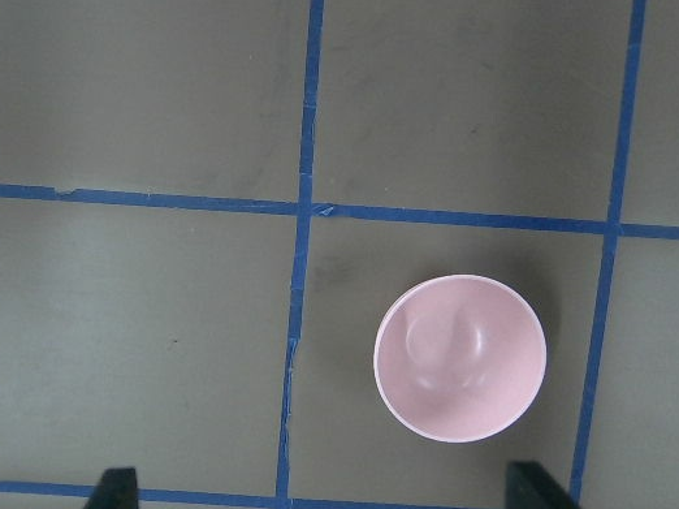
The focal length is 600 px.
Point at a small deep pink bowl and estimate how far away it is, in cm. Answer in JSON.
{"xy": [459, 344], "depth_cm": 46.9}
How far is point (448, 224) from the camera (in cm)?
46.1
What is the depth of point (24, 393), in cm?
47.7
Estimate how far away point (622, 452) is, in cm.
48.4
